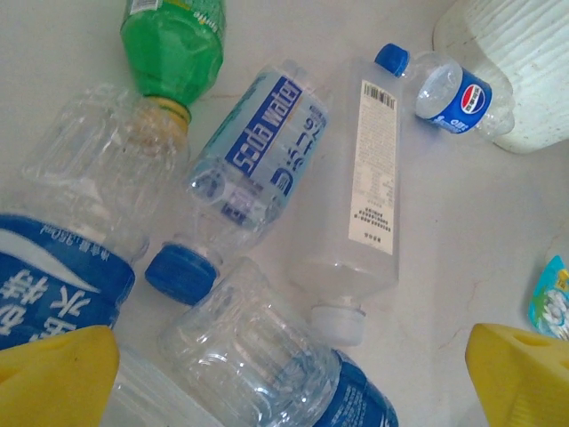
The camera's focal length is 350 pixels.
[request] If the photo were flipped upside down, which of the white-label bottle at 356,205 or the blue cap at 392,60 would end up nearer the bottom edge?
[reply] the blue cap
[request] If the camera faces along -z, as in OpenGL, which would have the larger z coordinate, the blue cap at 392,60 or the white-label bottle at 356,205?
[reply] the white-label bottle
